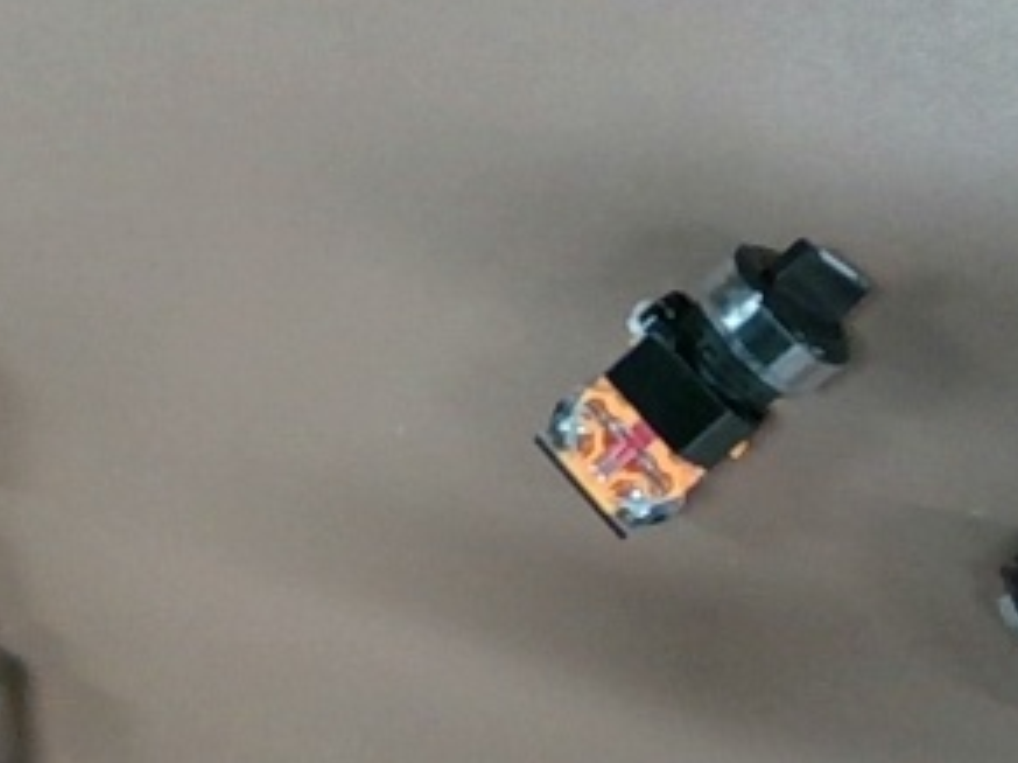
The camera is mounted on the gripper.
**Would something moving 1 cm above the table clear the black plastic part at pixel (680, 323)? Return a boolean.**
false

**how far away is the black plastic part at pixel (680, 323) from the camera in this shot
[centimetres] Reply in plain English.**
I'd say 31.2 cm.

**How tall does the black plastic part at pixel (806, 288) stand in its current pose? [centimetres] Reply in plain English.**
I'd say 2.6 cm.

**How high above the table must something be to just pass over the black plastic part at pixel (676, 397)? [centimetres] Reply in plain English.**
It reaches 2.8 cm.

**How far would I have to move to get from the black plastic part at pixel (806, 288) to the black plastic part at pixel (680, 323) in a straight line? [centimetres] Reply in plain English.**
2.9 cm or so.

